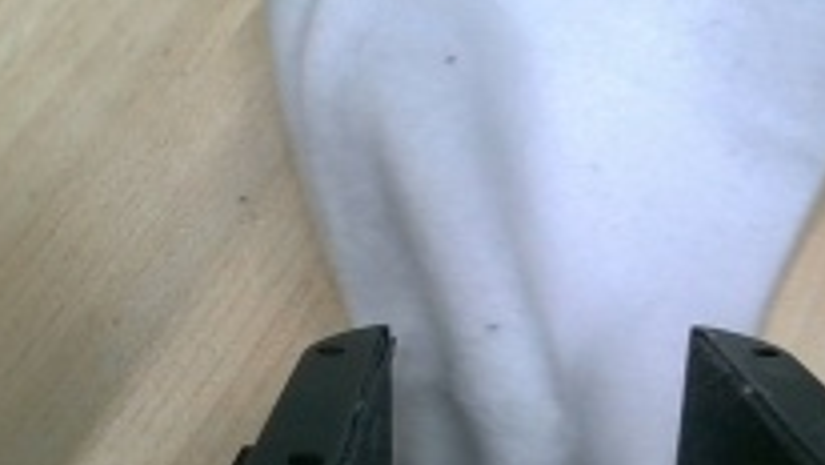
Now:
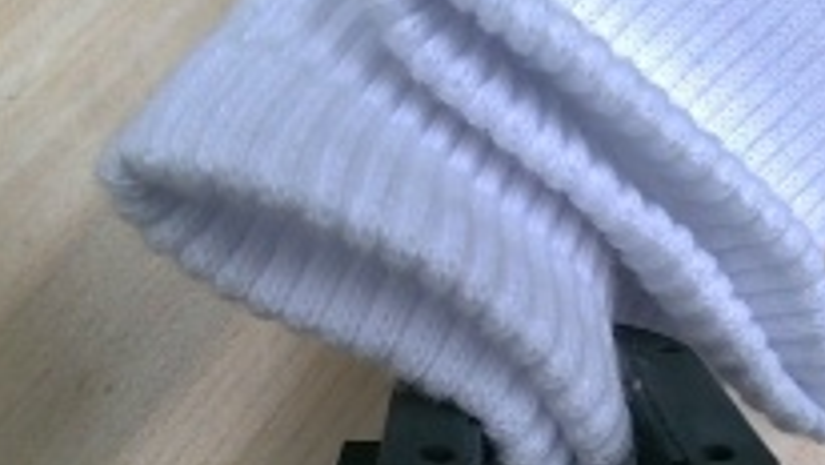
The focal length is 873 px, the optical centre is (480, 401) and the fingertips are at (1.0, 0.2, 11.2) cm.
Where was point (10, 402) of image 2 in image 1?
[29, 339]
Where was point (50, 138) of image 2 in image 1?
[44, 99]
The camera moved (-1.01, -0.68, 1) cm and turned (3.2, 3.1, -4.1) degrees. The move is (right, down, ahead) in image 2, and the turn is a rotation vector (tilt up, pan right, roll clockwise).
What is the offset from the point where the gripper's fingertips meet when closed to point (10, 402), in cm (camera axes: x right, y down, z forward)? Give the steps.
Match in image 1: (29, 339)
Lens distortion: small
Without the rotation = (29, 339) rotated by (-3.2, -3.1, 4.1) degrees = (-27, 352)
Shift in y = 352 - 402 = -50 px
Pixels from centre = 352 - 401 = -49 px
Depth = (focal length * move down - pixels from centre * move ahead) / shift = (873 * (-0.68) - (-49) * 1) / (-50) = (-593.64 - (-49)) / (-50) = -544.64 / (-50) = 10.9 cm
Right of the camera = (x - centre x) * depth / focal length = (10 - 480) * 10.9 / 873 = -5.9 cm
Down from the camera = (y - centre y) * depth / focal length = (402 - 401) * 10.9 / 873 = 0.0 cm
Offset = (right, down, depth) - fingertips = (-5.9, 0.0, 10.9) - (1.0, 0.2, 11.2) = (-6.9, -0.2, -0.3) cm
Is that point where the fingertips would close? no
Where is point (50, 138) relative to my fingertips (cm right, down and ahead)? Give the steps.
Match in image 1: (44, 99)
Lens distortion: small
Without the rotation = (44, 99) rotated by (-3.2, -3.1, 4.1) degrees = (14, 113)
Shift in x = 14 - 50 = -36 px
Pixels from centre = 14 - 480 = -466 px
Depth = (focal length * move right - pixels from centre * move ahead) / shift = (873 * (-1.01) - (-466) * 1) / (-36) = (-881.73 - (-466)) / (-36) = -415.73 / (-36) = 11.5 cm
Right of the camera = (x - centre x) * depth / focal length = (50 - 480) * 11.5 / 873 = -5.7 cm
Down from the camera = (y - centre y) * depth / focal length = (138 - 401) * 11.5 / 873 = -3.5 cm
Offset = (right, down, depth) - fingertips = (-5.7, -3.5, 11.5) - (1.0, 0.2, 11.2) = (-6.7, -3.7, 0.3) cm
Is that point where the fingertips would close? no
